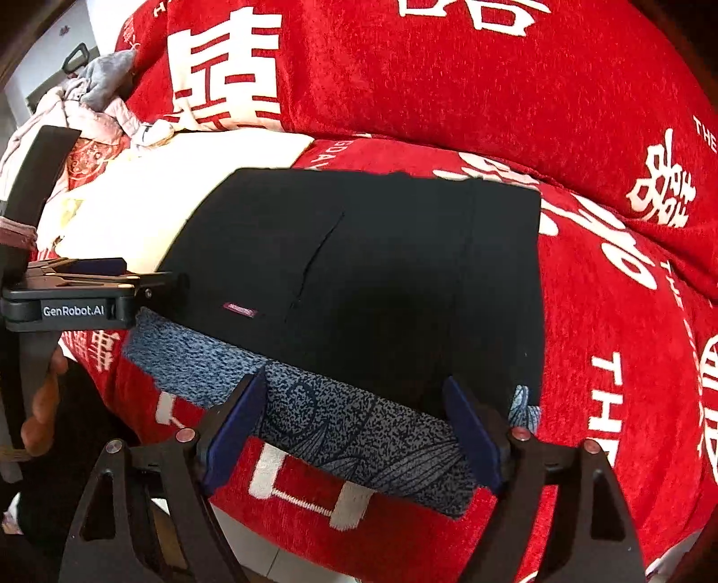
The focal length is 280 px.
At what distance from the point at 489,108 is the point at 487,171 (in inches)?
3.80

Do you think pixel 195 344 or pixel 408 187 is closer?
pixel 195 344

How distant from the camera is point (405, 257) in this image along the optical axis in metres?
0.147

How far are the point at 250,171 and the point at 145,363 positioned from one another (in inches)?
7.49

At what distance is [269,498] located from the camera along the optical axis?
0.149m

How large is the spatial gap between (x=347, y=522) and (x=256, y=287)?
159 millimetres

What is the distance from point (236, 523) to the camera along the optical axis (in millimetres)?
144

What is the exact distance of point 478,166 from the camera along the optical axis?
0.334m

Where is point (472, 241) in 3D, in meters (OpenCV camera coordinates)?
(0.070, -0.037, 0.146)

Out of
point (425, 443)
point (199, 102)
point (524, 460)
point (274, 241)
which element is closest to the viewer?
point (524, 460)

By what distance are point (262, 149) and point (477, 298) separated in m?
0.418

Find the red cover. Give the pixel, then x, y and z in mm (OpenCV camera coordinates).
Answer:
(449, 80), at (134, -307, 266)

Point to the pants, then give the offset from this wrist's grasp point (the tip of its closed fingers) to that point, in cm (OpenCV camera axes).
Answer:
(359,269), offset (0.3, -5.6, 1.9)

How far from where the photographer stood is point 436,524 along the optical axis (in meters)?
0.127

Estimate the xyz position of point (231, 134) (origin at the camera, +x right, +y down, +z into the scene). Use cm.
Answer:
(-23.8, -34.0, 43.5)

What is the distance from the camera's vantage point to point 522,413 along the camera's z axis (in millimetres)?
102

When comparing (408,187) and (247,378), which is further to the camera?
(408,187)

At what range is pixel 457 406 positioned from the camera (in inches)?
3.68

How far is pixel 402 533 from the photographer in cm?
12.9
